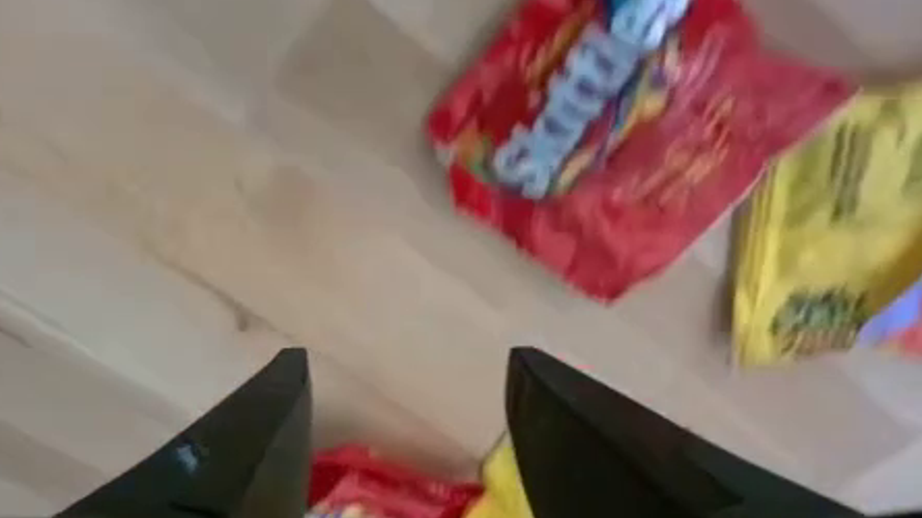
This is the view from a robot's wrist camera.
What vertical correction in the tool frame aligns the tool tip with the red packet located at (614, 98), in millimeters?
Up 39 mm.

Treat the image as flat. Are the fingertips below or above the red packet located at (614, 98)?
Below.

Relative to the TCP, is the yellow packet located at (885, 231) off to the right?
Yes.

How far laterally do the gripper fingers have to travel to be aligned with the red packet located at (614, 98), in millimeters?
Right 45 mm.

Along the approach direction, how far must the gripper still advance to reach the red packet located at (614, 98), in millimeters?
57 mm.

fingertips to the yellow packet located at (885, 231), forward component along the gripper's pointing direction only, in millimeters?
54 mm.

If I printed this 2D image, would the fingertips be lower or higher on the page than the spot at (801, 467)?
Higher.

